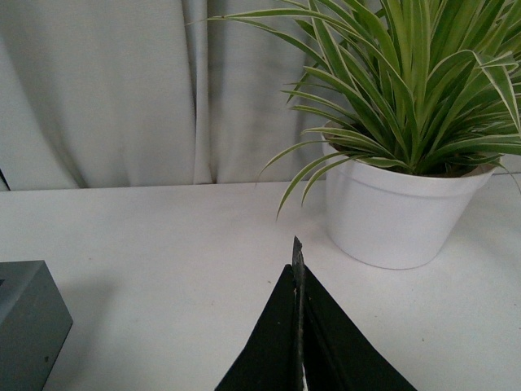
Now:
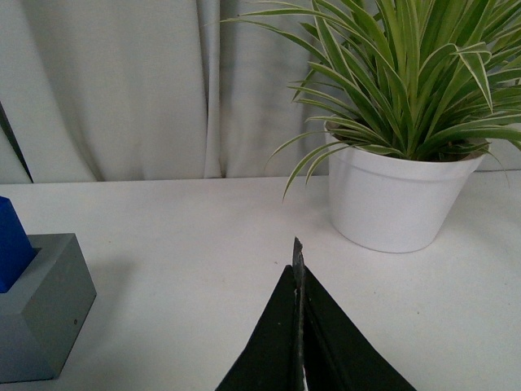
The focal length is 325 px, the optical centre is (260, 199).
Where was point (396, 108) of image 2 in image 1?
[399, 115]
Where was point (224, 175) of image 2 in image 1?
[214, 180]
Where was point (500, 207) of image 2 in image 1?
[504, 215]
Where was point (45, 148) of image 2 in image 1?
[21, 154]
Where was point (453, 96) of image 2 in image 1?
[464, 105]
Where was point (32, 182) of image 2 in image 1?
[8, 189]
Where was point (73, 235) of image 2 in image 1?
[43, 262]
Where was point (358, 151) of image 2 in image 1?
[359, 164]
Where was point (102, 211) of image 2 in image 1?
[83, 222]
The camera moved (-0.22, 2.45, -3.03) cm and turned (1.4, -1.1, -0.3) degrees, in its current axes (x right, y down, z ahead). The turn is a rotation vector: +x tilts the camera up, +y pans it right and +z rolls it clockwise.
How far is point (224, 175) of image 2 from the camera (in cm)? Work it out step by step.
Match in image 1: (214, 180)
Lens distortion: small
Corrected for the turn = (214, 180) rotated by (-1.4, 1.1, 0.3) degrees = (220, 188)
Shift in y = 188 - 175 = 13 px
Pixels from centre = 188 - 199 = -11 px
Depth = (focal length * move down - pixels from centre * move ahead) / shift = (325 * 2.45 - (-11) * (-3.03)) / 13 = (796.25 - 33.33) / 13 = 762.92 / 13 = 58.7 cm
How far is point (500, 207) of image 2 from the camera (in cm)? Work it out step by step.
Match in image 1: (504, 215)
Lens distortion: small
Corrected for the turn = (504, 215) rotated by (-1.4, 1.1, 0.3) degrees = (514, 225)
Shift in y = 225 - 207 = 18 px
Pixels from centre = 225 - 199 = 26 px
Depth = (focal length * move down - pixels from centre * move ahead) / shift = (325 * 2.45 - 26 * (-3.03)) / 18 = (796.25 - (-78.78)) / 18 = 875.03 / 18 = 48.6 cm
